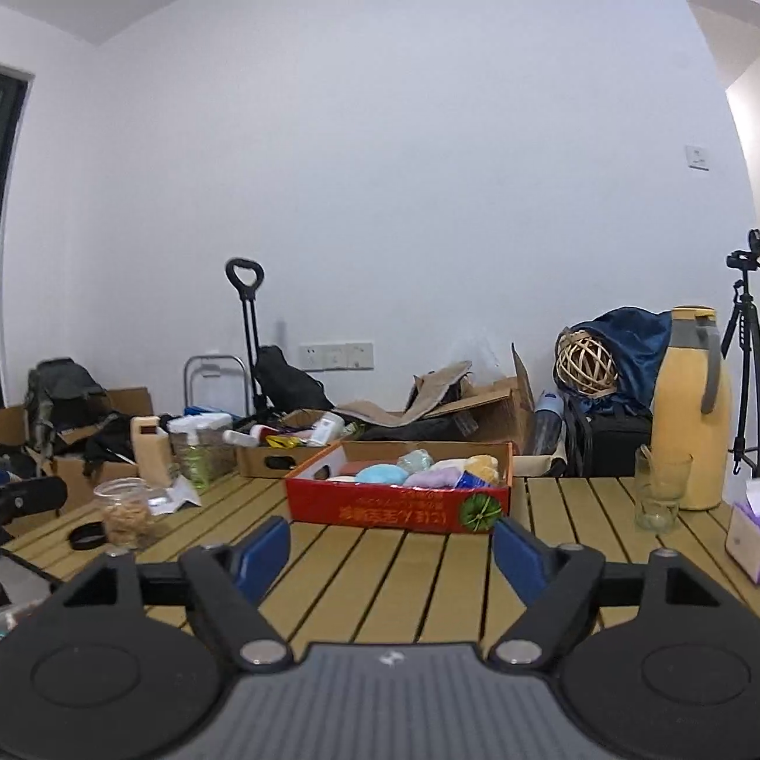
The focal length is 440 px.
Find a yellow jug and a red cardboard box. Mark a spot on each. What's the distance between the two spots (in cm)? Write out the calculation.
Yellow jug: at (692, 399), depth ≈ 52.7 cm
Red cardboard box: at (432, 510), depth ≈ 57.4 cm
Difference in the image plane ≈ 41.2 cm
Depth difference = 57.4 − 52.7 = 4.7 cm
Distance = √(difference in the image plane² + depth difference²) = √(41.2² + 4.7²) = 41.5 cm
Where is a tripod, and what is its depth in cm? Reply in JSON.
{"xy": [744, 320], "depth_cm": 85.1}
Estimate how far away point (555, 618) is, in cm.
6.5
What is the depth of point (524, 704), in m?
0.045
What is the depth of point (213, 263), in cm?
144.2
